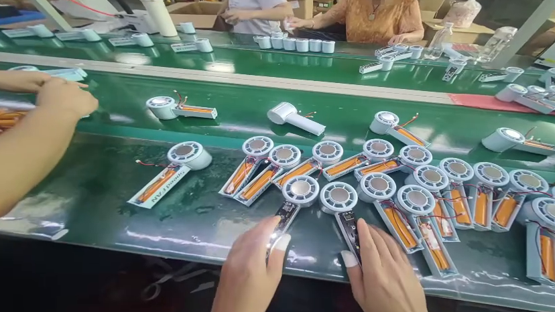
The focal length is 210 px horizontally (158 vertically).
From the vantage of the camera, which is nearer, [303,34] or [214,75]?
[214,75]

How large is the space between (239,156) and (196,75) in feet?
1.723

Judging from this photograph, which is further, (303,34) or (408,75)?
(303,34)

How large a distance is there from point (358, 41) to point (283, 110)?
960mm

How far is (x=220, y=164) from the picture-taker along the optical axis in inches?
18.94

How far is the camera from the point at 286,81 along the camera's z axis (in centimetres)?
70.1

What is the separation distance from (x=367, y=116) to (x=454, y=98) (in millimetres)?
337

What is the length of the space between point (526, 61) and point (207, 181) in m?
1.752

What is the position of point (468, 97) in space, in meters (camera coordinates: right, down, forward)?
(0.630, -0.252, 0.566)

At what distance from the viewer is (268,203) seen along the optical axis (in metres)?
0.406

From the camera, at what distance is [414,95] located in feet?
1.879

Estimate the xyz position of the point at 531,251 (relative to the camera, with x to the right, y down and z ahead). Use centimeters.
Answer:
(37.5, 19.0, 27.6)

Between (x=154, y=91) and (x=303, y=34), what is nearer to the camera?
(x=154, y=91)

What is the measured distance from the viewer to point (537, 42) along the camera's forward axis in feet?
2.591

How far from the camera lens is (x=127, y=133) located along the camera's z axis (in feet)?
1.924

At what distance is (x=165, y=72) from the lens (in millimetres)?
819

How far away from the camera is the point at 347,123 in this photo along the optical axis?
54.9cm

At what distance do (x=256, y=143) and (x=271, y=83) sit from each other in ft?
1.348

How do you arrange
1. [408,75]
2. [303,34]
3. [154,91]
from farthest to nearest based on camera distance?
[303,34] > [408,75] > [154,91]

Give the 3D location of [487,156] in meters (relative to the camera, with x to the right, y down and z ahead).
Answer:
(0.537, 0.009, 0.456)

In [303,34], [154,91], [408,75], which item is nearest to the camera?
[154,91]

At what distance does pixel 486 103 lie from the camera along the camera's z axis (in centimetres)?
54.4

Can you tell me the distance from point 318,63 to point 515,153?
89.0cm
